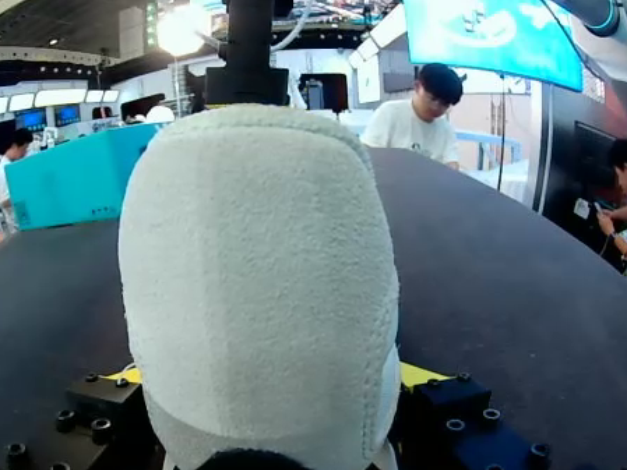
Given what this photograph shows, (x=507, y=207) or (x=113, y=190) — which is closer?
(x=113, y=190)

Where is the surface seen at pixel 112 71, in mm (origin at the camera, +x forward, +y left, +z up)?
(5120, 4698, 4100)

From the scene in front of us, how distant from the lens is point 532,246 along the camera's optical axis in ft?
0.901

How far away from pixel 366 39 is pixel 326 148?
280.95 inches

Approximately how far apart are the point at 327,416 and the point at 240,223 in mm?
41

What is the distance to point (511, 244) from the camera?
0.278 metres

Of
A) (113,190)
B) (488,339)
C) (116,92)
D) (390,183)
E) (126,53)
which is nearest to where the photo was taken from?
(488,339)

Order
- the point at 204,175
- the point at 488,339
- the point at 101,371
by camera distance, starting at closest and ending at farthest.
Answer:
the point at 204,175
the point at 101,371
the point at 488,339

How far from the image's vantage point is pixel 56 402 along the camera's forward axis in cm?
9.6

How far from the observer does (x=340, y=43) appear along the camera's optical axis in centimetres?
570.6

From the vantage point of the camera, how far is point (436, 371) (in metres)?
0.137

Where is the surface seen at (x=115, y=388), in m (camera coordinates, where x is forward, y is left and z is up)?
(0.065, 0.058, -0.046)

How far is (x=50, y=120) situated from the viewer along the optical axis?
4384mm

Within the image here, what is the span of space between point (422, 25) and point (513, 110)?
6.115 feet

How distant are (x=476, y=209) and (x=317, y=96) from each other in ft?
10.875

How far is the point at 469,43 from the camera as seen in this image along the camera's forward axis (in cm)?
116.9

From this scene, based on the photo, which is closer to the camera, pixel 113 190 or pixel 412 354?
pixel 412 354

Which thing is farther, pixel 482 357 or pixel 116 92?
pixel 116 92

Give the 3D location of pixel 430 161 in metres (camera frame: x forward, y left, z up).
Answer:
(0.753, -0.326, 0.204)

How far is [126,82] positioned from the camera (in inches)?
209.59

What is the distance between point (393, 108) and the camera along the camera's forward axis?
131.4 cm

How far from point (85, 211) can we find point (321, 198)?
0.477 m

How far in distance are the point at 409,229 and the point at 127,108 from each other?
629.0 centimetres
